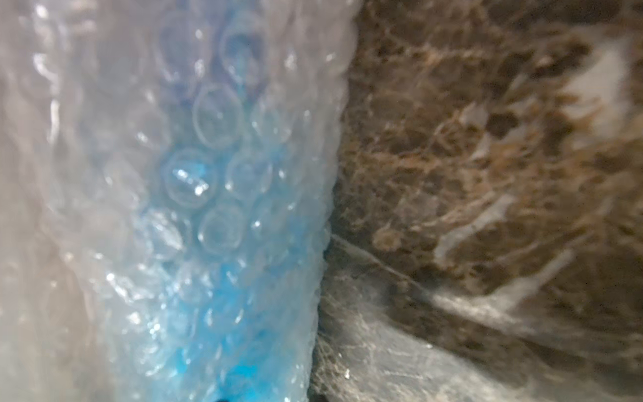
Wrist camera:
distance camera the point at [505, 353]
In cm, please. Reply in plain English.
In camera coordinates, the point at [505, 353] has a depth of 9.3 centimetres.

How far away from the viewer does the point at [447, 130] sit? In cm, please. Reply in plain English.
Relative to the camera, the point at [447, 130] sits at a depth of 8.7 centimetres.

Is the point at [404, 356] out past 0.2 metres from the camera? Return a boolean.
false

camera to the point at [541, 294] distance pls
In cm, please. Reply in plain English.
The point at [541, 294] appears at a camera distance of 8.5 centimetres.

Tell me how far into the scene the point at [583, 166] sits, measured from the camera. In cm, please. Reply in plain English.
From where the picture was taken, the point at [583, 166] is about 7.6 centimetres away.

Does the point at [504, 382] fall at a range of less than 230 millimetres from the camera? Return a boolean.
true

